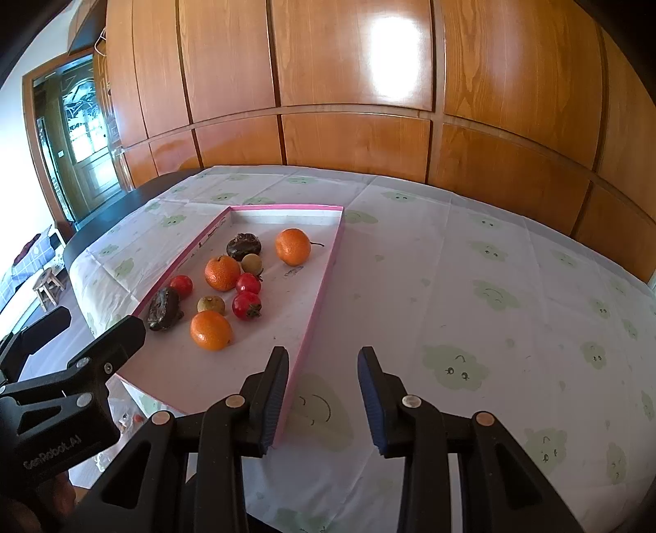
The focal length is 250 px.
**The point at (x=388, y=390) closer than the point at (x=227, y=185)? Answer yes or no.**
yes

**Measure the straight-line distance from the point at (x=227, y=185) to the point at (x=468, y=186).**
~0.544 m

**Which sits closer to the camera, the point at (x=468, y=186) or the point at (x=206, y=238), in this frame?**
the point at (x=206, y=238)

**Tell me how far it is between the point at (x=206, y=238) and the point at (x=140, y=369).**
~0.202 m

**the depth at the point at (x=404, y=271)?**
~0.283 m

